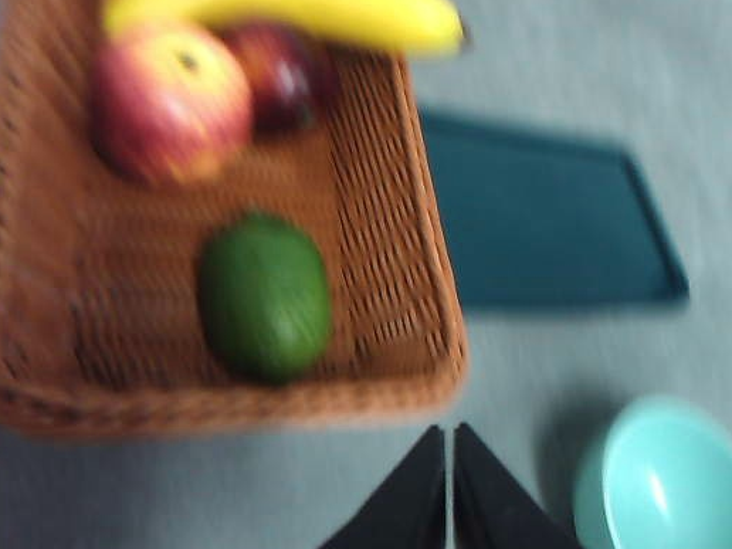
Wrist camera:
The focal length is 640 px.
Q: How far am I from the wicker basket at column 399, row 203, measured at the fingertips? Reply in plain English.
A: Looks like 24.1 cm.
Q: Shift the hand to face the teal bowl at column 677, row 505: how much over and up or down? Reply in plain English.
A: Needs 13.9 cm right and 19.4 cm down to point at the teal bowl at column 677, row 505.
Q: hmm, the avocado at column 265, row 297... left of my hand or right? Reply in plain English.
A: Left.
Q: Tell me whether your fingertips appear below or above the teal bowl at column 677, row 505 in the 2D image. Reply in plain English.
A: The fingertips appear above the teal bowl at column 677, row 505 in the 2D image.
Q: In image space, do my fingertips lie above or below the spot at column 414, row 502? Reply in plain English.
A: The fingertips appear above the spot at column 414, row 502 in the picture.
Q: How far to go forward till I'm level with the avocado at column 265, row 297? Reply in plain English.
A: Roughly 15.0 cm.
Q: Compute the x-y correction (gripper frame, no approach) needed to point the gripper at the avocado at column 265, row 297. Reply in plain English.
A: To line the gripper up with the avocado at column 265, row 297 in its own frame, it should move 7.9 cm left and 2.8 cm down.
